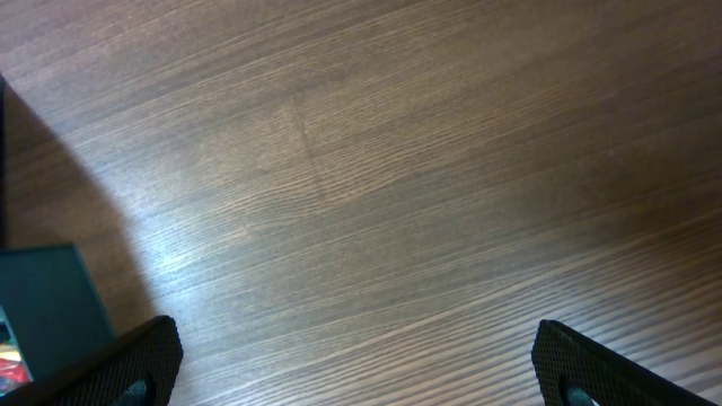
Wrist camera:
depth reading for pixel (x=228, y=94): 32.6 cm
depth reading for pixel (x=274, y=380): 32.2 cm
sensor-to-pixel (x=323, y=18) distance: 32.3 cm
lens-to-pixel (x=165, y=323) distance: 8.8 cm
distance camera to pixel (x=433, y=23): 31.9 cm
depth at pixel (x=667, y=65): 31.0 cm
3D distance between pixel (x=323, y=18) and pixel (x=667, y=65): 29.9 cm
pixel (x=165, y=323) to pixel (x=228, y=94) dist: 27.7 cm
